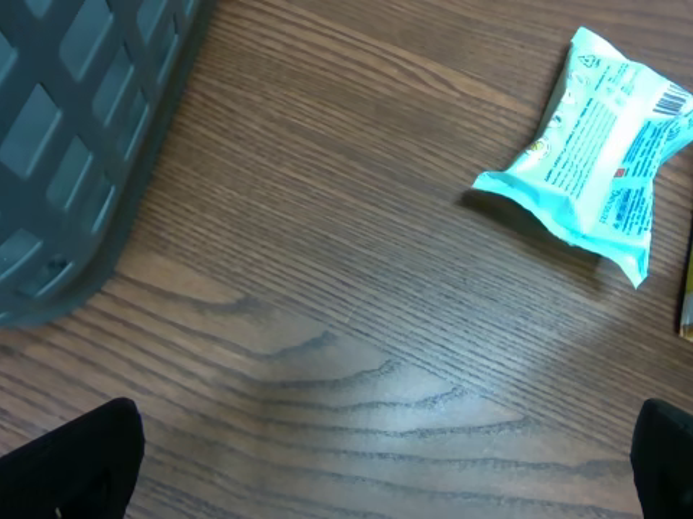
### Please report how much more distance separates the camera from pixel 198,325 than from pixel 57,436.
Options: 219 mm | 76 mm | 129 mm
129 mm

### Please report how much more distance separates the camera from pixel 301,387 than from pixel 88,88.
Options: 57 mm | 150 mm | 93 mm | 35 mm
57 mm

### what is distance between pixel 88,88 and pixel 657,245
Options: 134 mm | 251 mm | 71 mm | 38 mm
251 mm

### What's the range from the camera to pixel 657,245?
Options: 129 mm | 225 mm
225 mm

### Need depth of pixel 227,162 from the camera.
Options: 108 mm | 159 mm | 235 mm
235 mm

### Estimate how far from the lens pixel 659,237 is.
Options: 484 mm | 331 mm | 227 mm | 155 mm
227 mm

